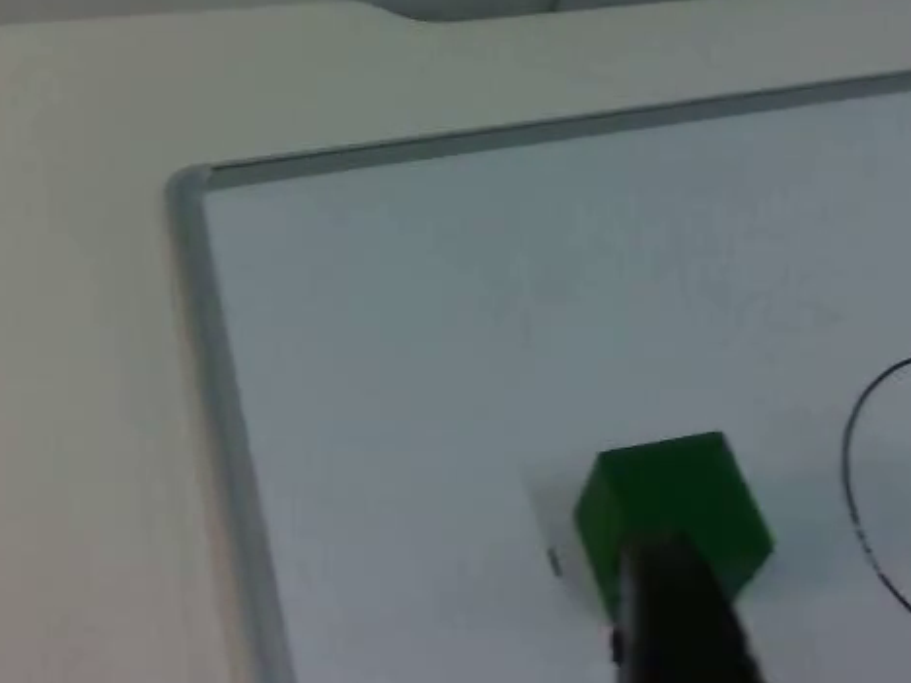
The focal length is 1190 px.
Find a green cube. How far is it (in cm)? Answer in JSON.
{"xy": [674, 518], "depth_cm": 41.8}
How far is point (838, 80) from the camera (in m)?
0.658
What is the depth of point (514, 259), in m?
0.560
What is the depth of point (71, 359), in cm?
50.7
